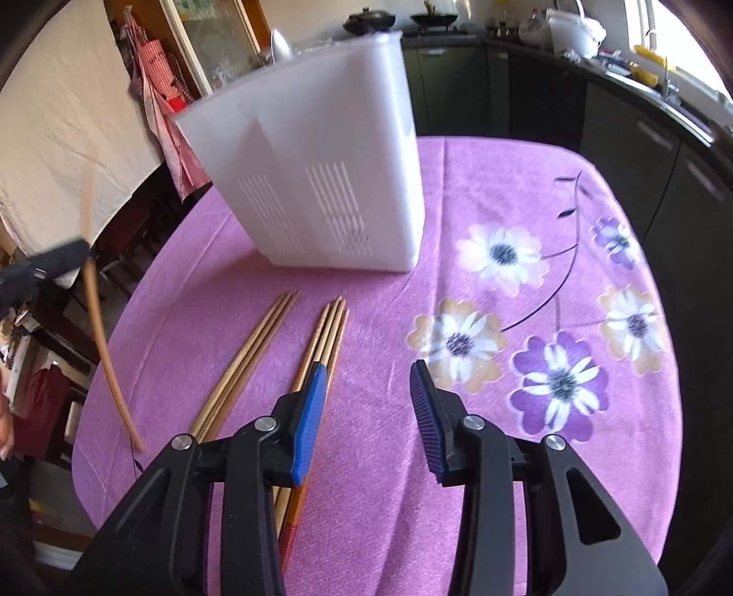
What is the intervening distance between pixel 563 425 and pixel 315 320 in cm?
18.1

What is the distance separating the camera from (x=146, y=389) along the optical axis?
8.02 inches

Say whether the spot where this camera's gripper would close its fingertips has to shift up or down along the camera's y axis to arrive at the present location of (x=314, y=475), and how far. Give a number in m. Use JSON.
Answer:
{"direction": "down", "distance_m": 0.065}

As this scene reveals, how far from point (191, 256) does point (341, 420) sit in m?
0.282

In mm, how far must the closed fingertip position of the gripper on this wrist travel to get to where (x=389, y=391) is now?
39

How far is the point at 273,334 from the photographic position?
0.205m

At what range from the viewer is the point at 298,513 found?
12.8 cm

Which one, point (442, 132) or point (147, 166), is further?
point (442, 132)

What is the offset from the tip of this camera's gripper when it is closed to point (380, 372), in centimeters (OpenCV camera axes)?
(0.9, 0.6, 4.1)

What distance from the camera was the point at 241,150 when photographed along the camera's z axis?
0.455ft

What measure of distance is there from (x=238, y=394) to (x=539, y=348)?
0.206 metres

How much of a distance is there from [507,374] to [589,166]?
311 millimetres

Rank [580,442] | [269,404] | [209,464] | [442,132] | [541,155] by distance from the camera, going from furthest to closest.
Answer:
[442,132], [541,155], [269,404], [580,442], [209,464]

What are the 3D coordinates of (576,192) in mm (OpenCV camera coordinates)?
(224, -116, 220)

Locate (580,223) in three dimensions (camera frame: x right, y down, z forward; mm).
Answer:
(199, -72, 196)

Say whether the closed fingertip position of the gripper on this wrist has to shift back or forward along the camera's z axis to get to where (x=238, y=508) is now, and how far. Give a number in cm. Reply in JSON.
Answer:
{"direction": "back", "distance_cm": 8.2}

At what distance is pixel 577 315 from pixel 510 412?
8.6 centimetres

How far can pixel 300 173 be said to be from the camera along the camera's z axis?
0.148 m

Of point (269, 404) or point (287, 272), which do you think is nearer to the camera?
point (269, 404)

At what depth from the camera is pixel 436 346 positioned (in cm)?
17.1

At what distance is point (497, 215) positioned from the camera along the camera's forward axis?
22.2 centimetres

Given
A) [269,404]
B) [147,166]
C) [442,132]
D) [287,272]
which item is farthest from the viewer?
[442,132]

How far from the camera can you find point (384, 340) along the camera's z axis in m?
0.182

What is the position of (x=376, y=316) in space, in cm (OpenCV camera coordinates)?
(0.9, 1.0, 19.4)

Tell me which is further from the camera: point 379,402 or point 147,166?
point 147,166

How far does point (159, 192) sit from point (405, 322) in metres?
2.141

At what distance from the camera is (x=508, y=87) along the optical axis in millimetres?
968
